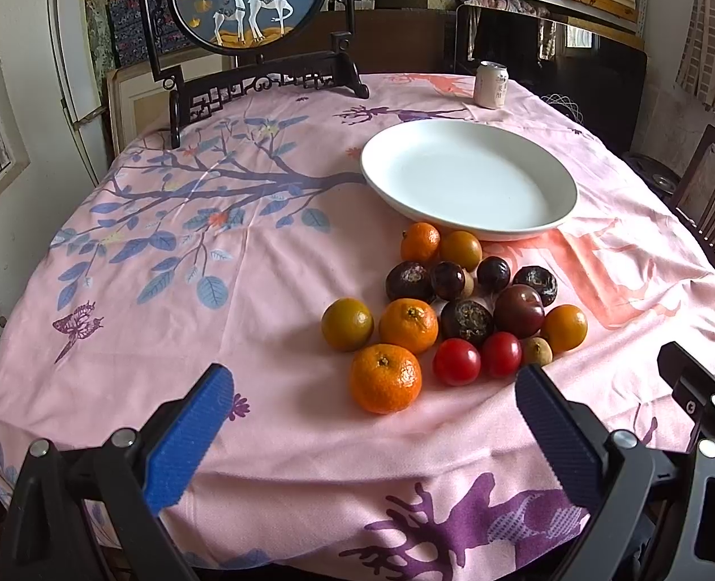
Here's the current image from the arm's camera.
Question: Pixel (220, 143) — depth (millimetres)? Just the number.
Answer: 495

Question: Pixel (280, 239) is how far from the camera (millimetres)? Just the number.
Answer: 328

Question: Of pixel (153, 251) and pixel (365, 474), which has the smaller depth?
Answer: pixel (365, 474)

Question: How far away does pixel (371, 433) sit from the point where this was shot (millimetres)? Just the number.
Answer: 202

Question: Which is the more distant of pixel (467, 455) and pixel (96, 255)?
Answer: pixel (96, 255)

